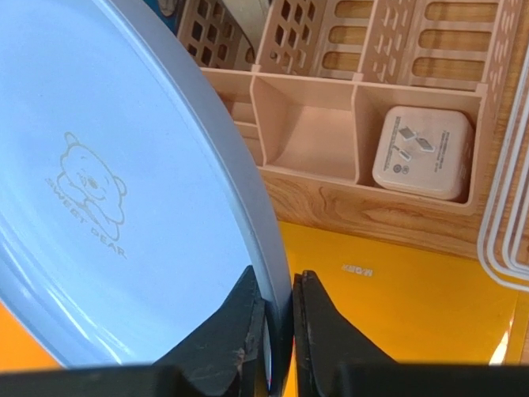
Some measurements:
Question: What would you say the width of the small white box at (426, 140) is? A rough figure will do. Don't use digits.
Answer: six centimetres

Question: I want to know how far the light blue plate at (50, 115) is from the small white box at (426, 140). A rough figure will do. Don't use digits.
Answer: twenty-four centimetres

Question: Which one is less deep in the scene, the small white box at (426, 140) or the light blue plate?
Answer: the light blue plate

